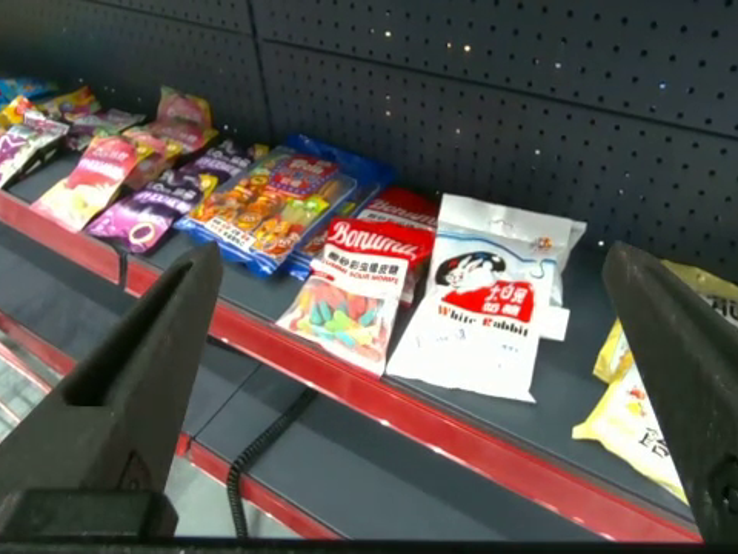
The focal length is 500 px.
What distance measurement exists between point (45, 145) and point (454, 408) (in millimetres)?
722

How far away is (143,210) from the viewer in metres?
0.666

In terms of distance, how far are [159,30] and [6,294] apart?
74.2 centimetres

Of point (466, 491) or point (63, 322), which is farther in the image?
point (63, 322)

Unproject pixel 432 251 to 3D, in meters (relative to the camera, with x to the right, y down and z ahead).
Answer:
(0.070, -0.027, 0.547)

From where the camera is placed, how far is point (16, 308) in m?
1.113

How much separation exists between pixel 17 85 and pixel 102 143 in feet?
1.235

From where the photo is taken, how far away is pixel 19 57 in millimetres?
1020

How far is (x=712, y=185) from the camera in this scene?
51.4cm

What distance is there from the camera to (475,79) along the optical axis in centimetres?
56.8

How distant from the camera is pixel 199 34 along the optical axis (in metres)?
0.738

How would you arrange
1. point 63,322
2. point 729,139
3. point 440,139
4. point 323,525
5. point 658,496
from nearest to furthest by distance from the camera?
point 658,496 < point 729,139 < point 440,139 < point 323,525 < point 63,322

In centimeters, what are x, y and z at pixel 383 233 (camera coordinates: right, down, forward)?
(1.8, -4.9, 57.3)

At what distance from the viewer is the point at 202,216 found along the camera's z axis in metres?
0.626

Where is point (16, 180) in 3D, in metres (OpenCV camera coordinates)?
(-0.524, -0.143, 0.757)

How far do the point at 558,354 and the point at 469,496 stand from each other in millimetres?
386

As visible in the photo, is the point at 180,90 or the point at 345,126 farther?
the point at 180,90

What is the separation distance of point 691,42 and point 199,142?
0.655 meters

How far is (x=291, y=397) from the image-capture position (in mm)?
918

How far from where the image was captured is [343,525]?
2.529 ft

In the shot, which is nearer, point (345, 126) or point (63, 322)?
point (345, 126)

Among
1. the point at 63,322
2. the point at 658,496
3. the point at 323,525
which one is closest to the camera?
the point at 658,496

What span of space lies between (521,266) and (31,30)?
997 mm
